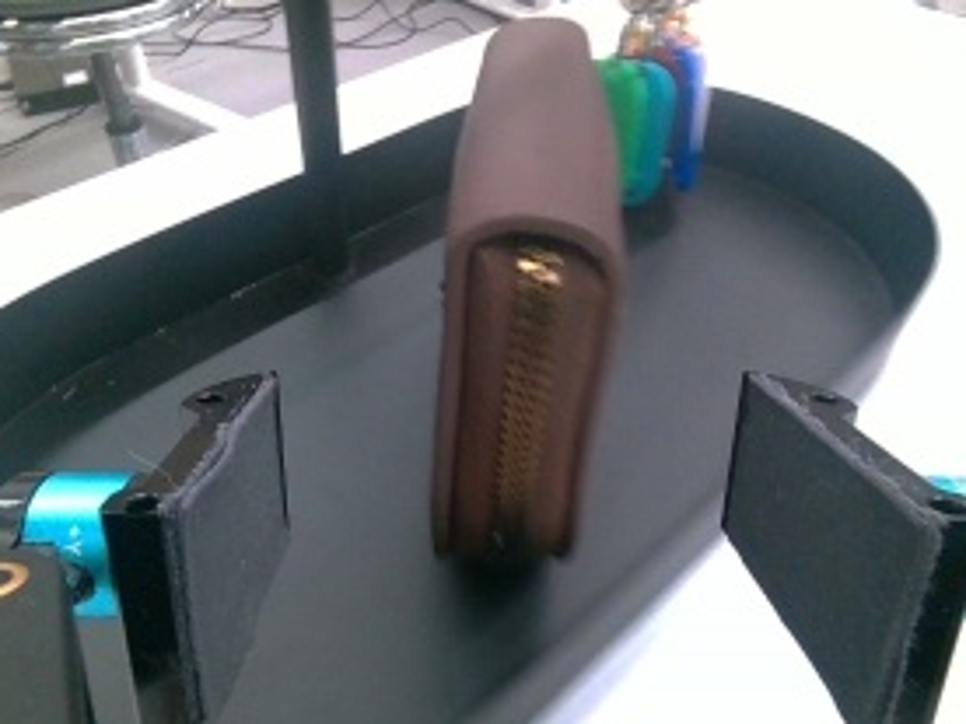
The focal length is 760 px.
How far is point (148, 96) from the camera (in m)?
1.674
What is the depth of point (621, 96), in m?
0.229
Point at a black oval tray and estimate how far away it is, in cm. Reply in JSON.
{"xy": [411, 655], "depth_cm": 15.6}
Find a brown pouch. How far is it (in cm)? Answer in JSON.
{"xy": [537, 253], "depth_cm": 11.4}
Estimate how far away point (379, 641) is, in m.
0.158
